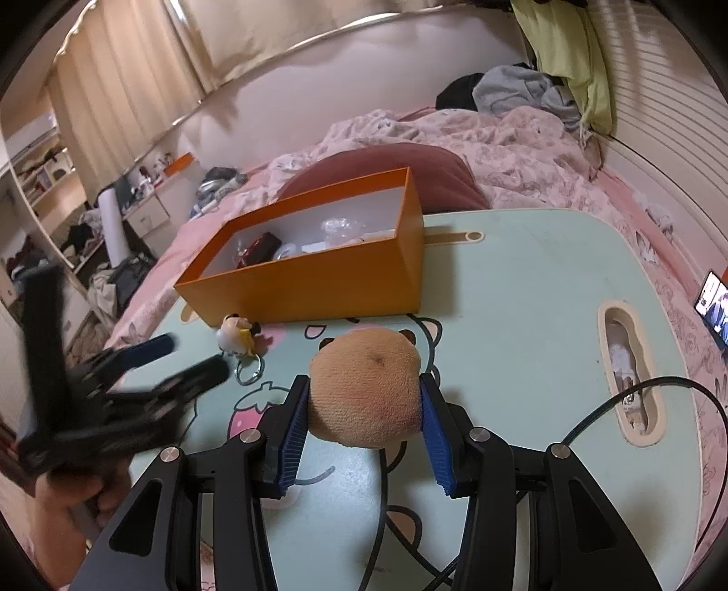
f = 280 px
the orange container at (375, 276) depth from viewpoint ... 7.2 in
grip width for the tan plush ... 1.7 in
